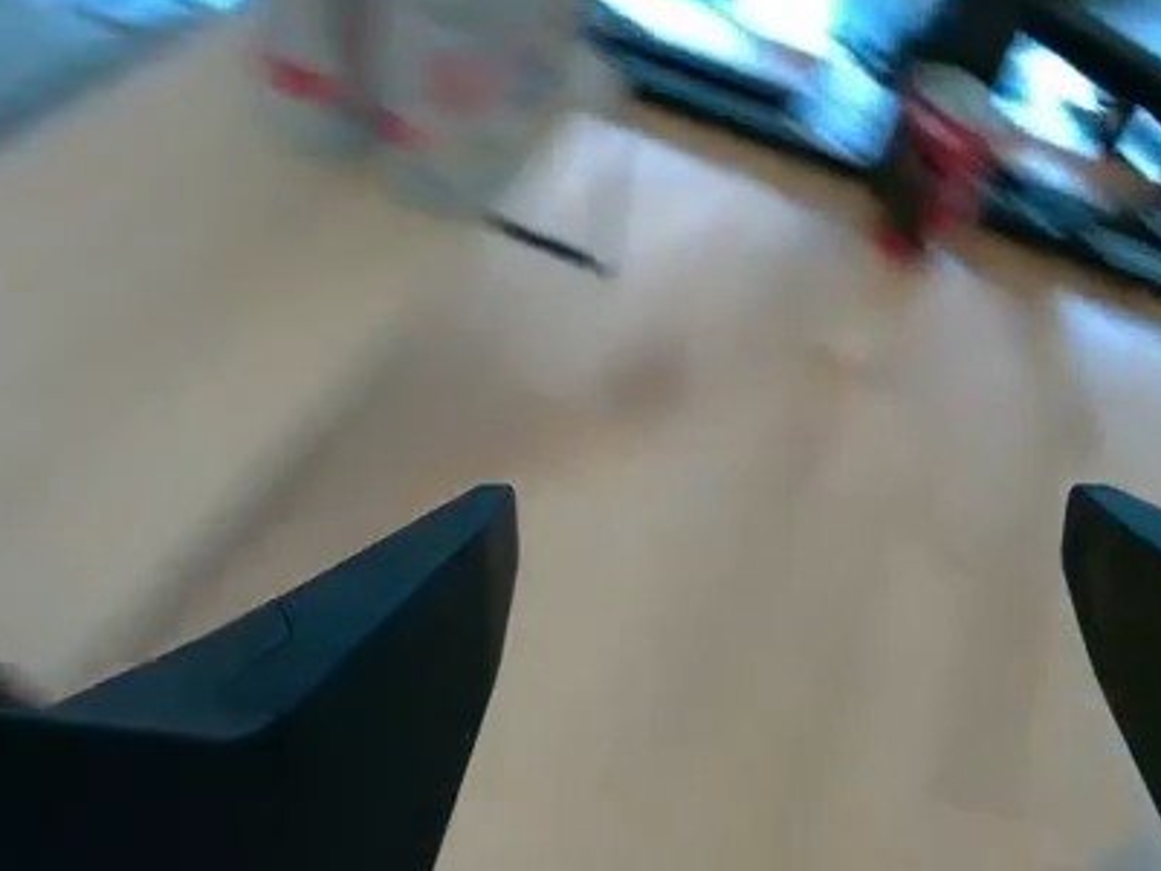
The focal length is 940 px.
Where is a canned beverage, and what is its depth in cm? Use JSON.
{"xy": [936, 166], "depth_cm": 62.2}
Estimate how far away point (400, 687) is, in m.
0.077
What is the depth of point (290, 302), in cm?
36.4
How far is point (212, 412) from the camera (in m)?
0.324
